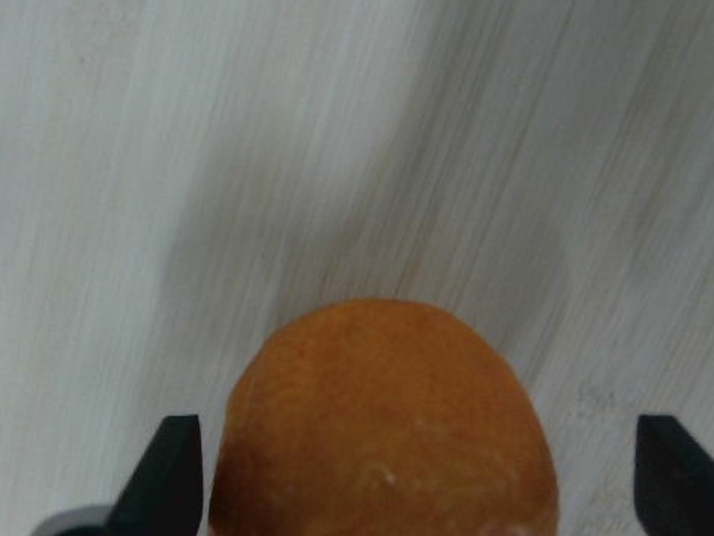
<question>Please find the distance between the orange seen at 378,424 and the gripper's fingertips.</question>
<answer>0.038 m</answer>
